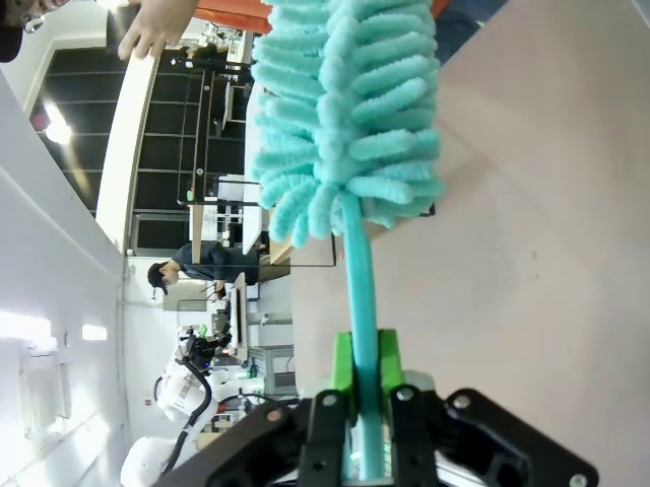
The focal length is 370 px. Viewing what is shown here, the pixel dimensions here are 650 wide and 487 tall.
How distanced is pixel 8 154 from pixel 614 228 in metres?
2.789

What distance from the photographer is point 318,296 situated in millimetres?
992

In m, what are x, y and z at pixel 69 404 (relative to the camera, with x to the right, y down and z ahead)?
(-2.420, 1.476, 2.824)

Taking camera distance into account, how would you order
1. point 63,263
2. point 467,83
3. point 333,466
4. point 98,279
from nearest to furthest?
point 333,466, point 467,83, point 63,263, point 98,279

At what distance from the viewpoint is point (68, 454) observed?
2555 mm

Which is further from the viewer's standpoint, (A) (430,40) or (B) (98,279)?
(B) (98,279)

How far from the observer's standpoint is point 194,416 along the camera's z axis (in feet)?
3.274

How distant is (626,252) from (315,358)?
0.861 m

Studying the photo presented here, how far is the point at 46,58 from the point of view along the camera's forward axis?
439.4 centimetres

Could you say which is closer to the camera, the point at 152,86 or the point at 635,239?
the point at 635,239

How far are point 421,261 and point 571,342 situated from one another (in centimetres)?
27.9

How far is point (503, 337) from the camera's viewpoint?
38.9 cm

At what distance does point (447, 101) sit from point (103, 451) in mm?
5025

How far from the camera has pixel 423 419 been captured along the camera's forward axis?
0.325 feet

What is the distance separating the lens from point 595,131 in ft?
0.872

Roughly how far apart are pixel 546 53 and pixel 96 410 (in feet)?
16.123

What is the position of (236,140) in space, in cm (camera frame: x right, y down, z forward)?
(-108.1, -150.0, 468.4)

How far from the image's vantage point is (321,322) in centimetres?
96.4

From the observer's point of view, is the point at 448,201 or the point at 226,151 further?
the point at 226,151

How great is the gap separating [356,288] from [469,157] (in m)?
0.385

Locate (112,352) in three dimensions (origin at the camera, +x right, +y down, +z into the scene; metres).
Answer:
(-2.962, 1.435, 4.650)

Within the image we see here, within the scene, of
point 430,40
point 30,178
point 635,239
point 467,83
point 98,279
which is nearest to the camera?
point 430,40

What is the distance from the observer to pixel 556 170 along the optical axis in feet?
1.044
